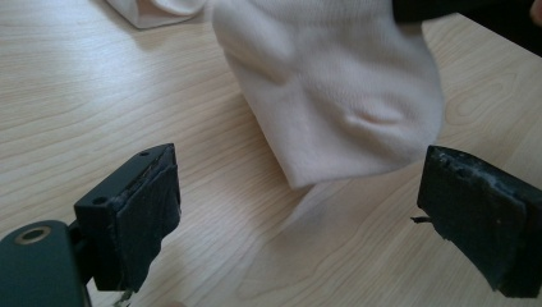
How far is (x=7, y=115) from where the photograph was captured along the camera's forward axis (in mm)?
136

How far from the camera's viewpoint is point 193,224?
0.122 m

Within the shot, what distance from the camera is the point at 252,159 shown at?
0.153 m

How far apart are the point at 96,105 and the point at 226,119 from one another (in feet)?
0.235

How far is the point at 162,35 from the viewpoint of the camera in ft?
0.687

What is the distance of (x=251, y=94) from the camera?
11.9 cm

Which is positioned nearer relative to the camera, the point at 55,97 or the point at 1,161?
the point at 1,161

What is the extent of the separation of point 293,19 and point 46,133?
12.8 centimetres

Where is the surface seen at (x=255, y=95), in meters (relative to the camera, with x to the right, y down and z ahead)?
(-0.007, -0.025, 0.117)

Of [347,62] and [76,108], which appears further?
[76,108]

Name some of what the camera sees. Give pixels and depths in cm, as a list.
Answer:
- hanging sock (332, 96): 10.2 cm

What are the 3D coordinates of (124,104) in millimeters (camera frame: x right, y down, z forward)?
(-84, -28, 157)

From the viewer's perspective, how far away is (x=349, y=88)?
3.95 inches

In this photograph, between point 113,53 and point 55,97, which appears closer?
point 55,97

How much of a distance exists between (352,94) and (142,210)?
7.8cm

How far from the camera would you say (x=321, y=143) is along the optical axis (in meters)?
0.111

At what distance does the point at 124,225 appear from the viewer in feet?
0.205

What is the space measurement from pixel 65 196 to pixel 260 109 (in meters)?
0.091
